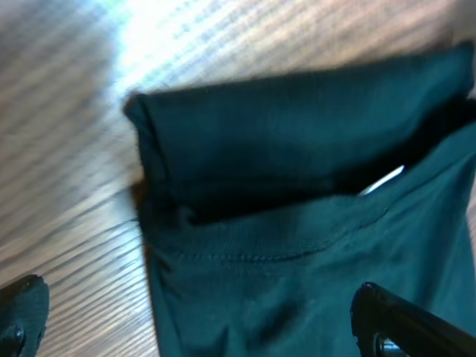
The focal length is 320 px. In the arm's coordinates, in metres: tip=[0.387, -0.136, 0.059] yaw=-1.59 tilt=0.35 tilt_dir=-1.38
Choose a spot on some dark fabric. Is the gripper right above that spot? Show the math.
Dark fabric: pixel (266, 149)
Spot straight below the gripper: (157, 209)
Offset right in the image ≈ 0.052 m
Offset up in the image ≈ 0.024 m
Image right, in the arm's axes = (cos(yaw), sin(yaw)) = (cos(-1.59), sin(-1.59)) = (-0.019, -1.000)
Image up, in the arm's axes = (-sin(yaw), cos(yaw)) = (1.000, -0.019)
Move = offset right × image right + offset up × image up = 0.052 × (-0.019, -1.000) + 0.024 × (1.000, -0.019) = (0.023, -0.052) m
Target = tip + move = (0.387, -0.136) + (0.023, -0.052) = (0.410, -0.188) m
Distance to move = √(0.023² + (-0.052)²) = 0.057 m
Lined up (within 0.02 m)? 0.057 ≥ 0.02, so no
